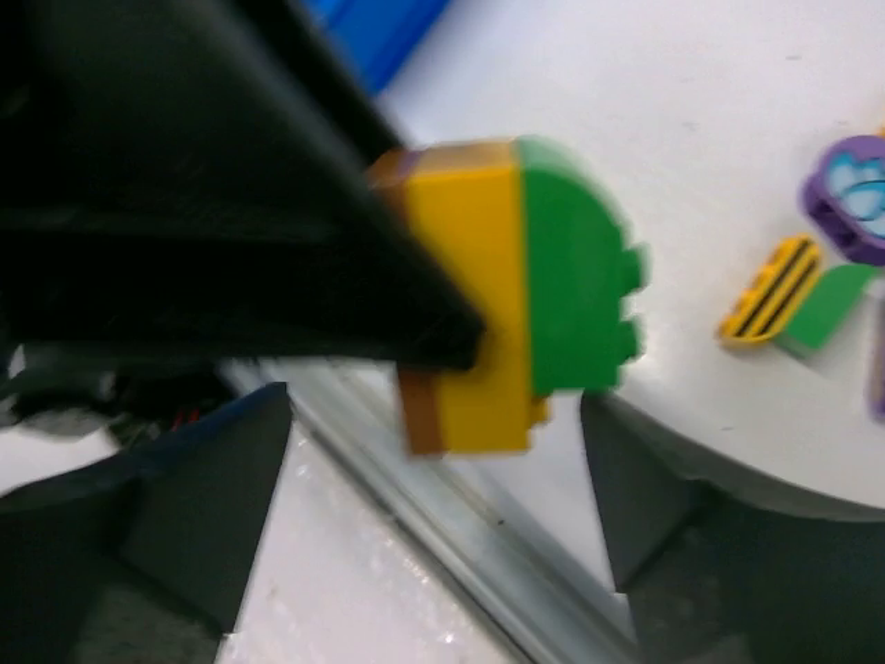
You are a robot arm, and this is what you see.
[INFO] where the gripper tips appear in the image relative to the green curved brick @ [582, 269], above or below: Below.
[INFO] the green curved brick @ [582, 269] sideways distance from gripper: Right 0.030 m.
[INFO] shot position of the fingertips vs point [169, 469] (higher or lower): Higher.
